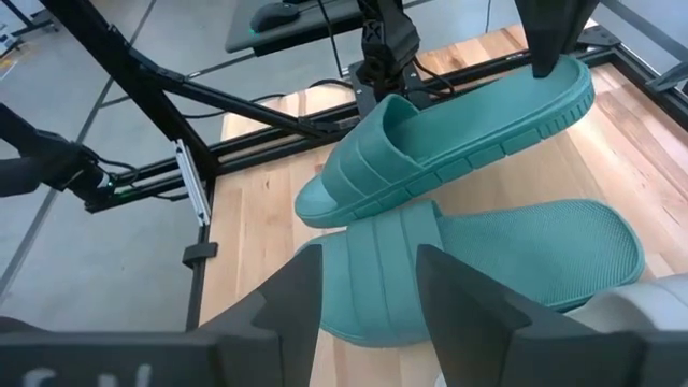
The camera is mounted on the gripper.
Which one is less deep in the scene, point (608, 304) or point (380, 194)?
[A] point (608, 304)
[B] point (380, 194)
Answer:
[A] point (608, 304)
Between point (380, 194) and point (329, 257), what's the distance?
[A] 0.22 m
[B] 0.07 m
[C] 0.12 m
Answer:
[B] 0.07 m
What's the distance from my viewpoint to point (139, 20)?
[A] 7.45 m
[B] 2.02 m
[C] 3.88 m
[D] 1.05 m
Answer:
[C] 3.88 m
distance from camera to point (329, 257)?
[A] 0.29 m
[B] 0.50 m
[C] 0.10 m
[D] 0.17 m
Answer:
[A] 0.29 m
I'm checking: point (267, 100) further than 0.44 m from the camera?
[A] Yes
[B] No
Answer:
[A] Yes
